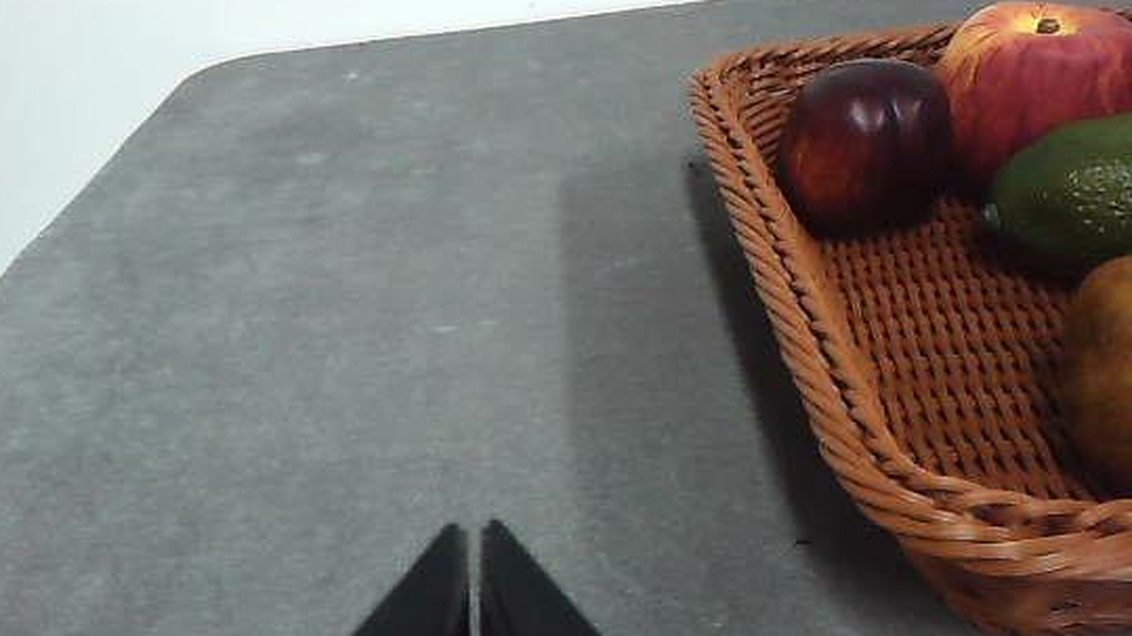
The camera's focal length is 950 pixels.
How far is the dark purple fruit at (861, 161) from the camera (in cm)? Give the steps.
Physical span: about 6.4 cm
Opposite edges: (861, 59), (861, 231)
Span in pixels = 231 - 59 = 172 px
Distance from the camera = focal length * physical span / span in pixels = 950 * 6.4 / 172 = 35.3 cm
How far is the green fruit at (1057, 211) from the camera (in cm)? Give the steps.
Physical span: about 4.6 cm
Opposite edges: (1057, 129), (1057, 267)
Span in pixels = 267 - 129 = 138 px
Distance from the camera = focal length * physical span / span in pixels = 950 * 4.6 / 138 = 31.7 cm
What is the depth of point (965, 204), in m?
0.38
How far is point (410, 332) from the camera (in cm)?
37.8
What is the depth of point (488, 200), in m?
0.47
